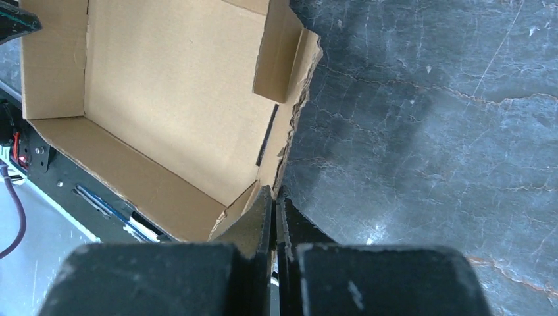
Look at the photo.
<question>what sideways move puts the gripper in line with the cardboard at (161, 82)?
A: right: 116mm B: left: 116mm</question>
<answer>B</answer>
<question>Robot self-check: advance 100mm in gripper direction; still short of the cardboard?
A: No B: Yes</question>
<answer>B</answer>
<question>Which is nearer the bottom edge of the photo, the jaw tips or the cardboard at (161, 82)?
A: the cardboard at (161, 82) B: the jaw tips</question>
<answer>B</answer>
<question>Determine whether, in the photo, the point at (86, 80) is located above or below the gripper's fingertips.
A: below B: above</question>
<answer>B</answer>
